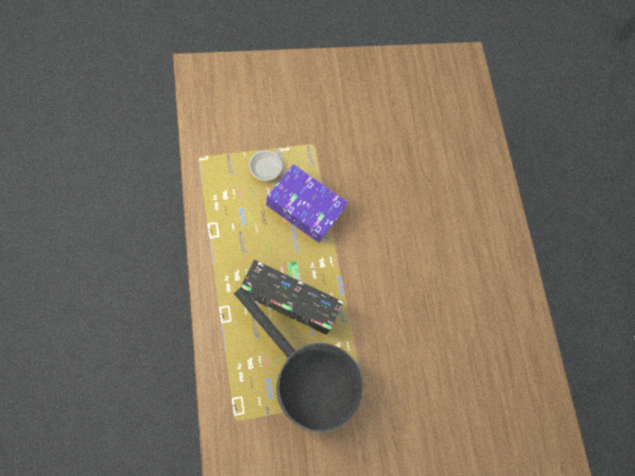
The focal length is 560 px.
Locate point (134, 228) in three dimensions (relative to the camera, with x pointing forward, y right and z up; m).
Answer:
(1.886, -0.614, 0.033)

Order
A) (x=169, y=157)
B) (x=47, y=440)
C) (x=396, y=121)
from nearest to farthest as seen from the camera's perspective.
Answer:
(x=396, y=121) < (x=47, y=440) < (x=169, y=157)

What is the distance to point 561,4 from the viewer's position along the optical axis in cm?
241.7

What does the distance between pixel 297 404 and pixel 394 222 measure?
472mm

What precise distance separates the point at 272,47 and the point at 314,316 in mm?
1354

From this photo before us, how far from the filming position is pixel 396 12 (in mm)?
2293

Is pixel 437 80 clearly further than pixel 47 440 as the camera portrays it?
No

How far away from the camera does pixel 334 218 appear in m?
1.254

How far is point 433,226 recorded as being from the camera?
1.342 m

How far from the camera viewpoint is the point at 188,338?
70.86 inches

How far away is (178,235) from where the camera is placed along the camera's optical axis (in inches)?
74.69

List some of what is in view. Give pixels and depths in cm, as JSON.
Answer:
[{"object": "bowl", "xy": [266, 165], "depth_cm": 132.9}, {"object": "pot", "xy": [312, 379], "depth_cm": 119.5}, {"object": "box", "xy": [291, 297], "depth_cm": 117.4}]

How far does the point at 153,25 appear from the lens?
6.993ft

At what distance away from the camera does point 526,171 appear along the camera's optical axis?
2.146 metres

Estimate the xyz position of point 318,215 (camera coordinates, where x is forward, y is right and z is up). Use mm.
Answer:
(1251, 3, 49)

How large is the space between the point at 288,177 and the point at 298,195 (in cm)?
4.8

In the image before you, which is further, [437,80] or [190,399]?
[190,399]

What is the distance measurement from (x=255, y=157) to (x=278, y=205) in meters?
0.150
